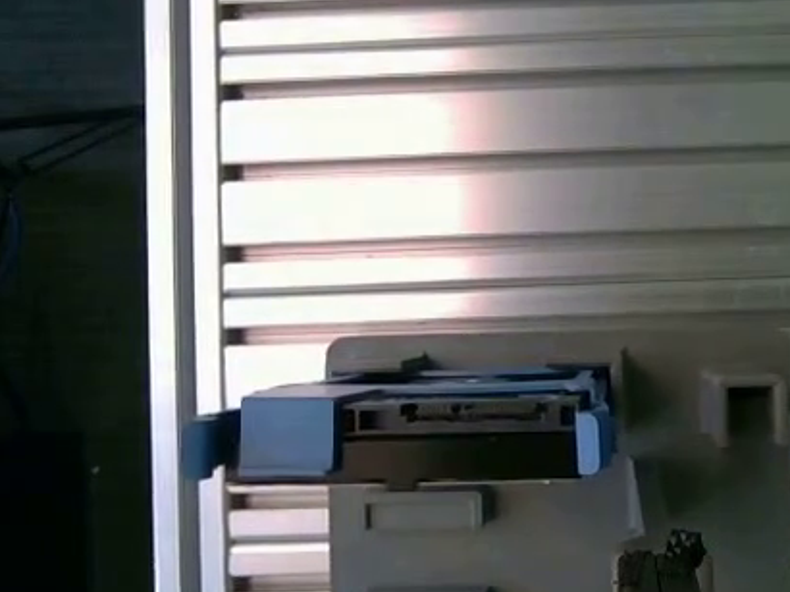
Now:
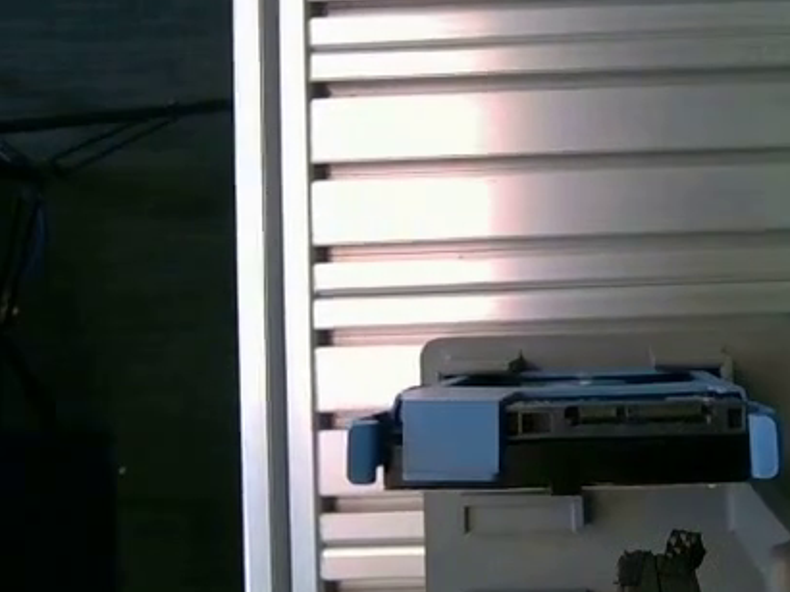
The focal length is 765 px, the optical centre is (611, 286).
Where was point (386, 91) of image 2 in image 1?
[295, 93]
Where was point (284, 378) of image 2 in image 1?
[193, 377]
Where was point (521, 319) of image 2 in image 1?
[431, 318]
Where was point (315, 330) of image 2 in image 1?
[224, 329]
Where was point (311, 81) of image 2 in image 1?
[222, 84]
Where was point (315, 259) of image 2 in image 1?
[225, 259]
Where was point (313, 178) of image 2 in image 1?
[223, 179]
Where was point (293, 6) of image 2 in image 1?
[204, 9]
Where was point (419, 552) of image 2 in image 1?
[324, 548]
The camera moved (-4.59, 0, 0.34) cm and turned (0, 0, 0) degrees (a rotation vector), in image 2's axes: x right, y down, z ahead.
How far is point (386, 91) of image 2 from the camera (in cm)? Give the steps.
Match in image 1: (295, 93)
Lens distortion: small
Corrected for the turn = (295, 93) rotated by (0, 0, 0) degrees = (295, 93)
Parallax in x = 295 − 386 = -91 px
Pixels from centre = 295 − 611 = -316 px
Depth = (focal length × move right − pixels from centre × move ahead) / parallax = (765 × (-4.59) − (-316) × 0.34) / (-91) = (-3511.35 − (-107.44)) / (-91) = -3403.91 / (-91) = 37.4 cm
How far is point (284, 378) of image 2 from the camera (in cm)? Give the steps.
Match in image 1: (193, 377)
Lens distortion: small
Corrected for the turn = (193, 377) rotated by (0, 0, 0) degrees = (193, 377)
Parallax in x = 193 − 284 = -91 px
Pixels from centre = 193 − 611 = -418 px
Depth = (focal length × move right − pixels from centre × move ahead) / parallax = (765 × (-4.59) − (-418) × 0.34) / (-91) = (-3511.35 − (-142.12)) / (-91) = -3369.23 / (-91) = 37.0 cm
